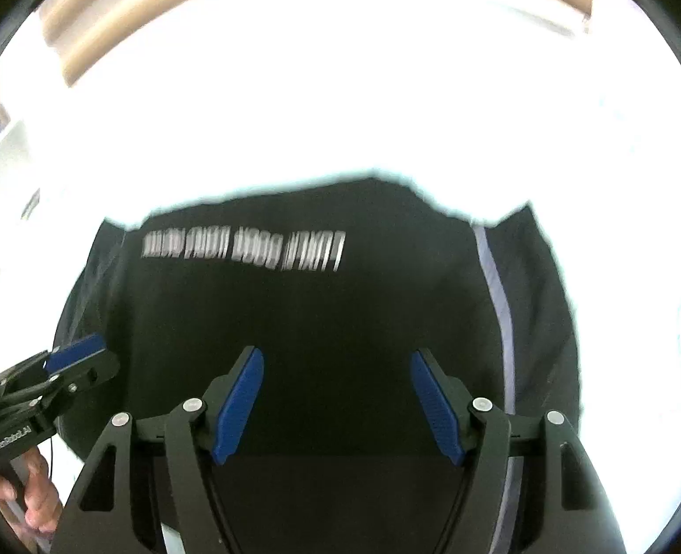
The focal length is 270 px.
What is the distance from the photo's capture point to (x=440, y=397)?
0.270 feet

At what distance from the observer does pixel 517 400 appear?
0.549 feet

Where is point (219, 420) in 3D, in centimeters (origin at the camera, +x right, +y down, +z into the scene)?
(-3.8, 4.4, 7.0)

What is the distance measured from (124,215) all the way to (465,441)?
0.523 meters

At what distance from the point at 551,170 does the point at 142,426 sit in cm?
47.7

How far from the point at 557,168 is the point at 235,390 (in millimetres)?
452

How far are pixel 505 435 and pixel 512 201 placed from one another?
12.19 inches

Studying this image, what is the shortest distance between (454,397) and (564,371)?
0.179 meters

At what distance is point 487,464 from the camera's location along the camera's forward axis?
4.8cm

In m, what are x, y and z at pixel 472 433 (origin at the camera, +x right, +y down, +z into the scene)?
(0.040, 0.047, 0.065)

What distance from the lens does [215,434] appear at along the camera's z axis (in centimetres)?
6.4

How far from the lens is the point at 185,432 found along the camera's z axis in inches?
2.34

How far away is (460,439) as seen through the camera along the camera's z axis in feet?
0.208

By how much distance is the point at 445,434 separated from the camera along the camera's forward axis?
0.238ft

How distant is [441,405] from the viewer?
0.264 ft

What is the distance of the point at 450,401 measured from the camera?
7.8 cm

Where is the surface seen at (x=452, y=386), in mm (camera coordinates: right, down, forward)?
(41, 40, 87)
